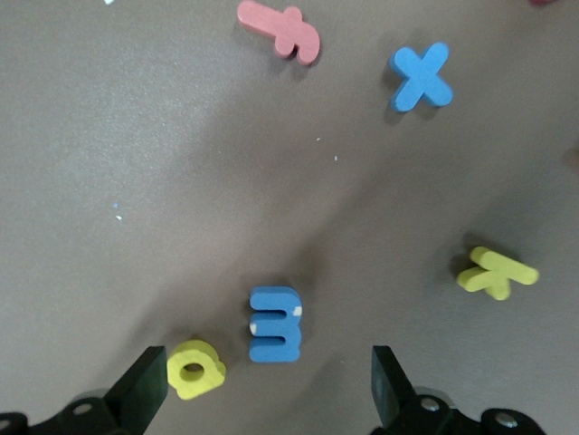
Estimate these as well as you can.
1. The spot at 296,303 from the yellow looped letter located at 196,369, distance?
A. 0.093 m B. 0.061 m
B.
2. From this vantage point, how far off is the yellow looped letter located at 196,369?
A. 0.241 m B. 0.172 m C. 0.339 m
B.
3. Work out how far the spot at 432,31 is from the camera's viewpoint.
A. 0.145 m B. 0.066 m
A.
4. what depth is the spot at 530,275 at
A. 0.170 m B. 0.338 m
A.
